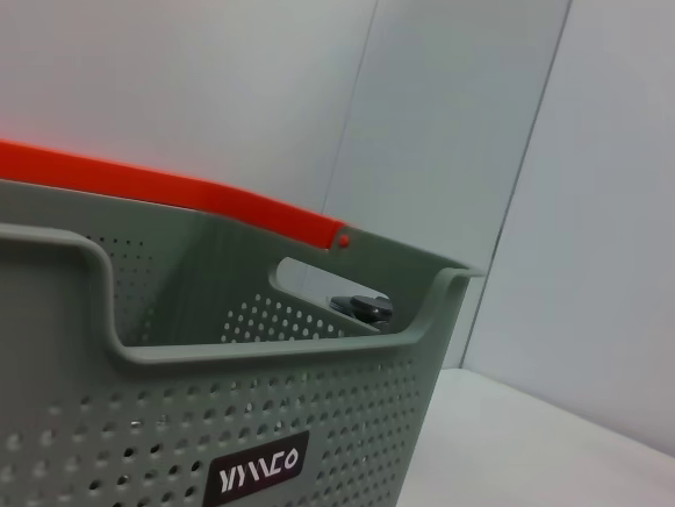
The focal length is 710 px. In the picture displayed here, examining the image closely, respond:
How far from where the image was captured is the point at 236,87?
569 millimetres

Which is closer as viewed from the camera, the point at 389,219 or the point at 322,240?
the point at 322,240

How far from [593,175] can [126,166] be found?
621 mm

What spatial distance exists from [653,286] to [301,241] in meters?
0.536

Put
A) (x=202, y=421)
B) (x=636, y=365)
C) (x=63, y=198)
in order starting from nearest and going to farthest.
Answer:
(x=202, y=421) < (x=63, y=198) < (x=636, y=365)

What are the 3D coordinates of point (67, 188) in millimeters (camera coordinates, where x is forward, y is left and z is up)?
(478, 180, 43)

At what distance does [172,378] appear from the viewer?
0.244m

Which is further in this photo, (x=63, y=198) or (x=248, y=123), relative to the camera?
(x=248, y=123)

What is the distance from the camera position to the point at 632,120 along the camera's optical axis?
0.880 meters

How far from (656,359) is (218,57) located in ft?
2.096

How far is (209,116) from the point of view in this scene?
1.831 feet

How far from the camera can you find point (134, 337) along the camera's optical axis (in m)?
0.540

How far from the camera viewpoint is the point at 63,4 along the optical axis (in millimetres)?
451

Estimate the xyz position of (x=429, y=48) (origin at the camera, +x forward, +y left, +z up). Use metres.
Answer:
(0.731, -0.094, 0.211)

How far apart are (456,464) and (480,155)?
0.392 meters

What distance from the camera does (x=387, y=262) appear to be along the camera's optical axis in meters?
0.477

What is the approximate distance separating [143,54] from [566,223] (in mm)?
613

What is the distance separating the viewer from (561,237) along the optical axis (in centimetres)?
92.5

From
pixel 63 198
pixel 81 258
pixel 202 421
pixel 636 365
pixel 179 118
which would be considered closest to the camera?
pixel 81 258

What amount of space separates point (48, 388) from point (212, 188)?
36.0 cm

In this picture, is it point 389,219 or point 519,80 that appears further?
point 519,80

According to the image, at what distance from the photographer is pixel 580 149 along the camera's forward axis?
0.914m

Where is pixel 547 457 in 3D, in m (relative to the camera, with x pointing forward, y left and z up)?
(0.725, -0.215, -0.208)
